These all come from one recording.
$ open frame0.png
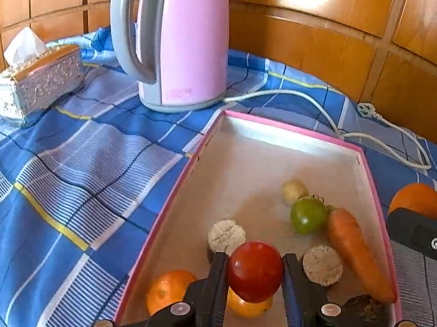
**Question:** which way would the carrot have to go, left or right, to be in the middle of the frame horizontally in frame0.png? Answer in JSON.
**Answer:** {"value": "left"}

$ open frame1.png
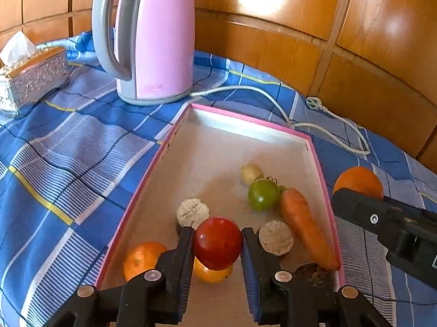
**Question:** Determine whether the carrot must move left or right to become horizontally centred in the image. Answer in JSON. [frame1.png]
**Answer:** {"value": "left"}

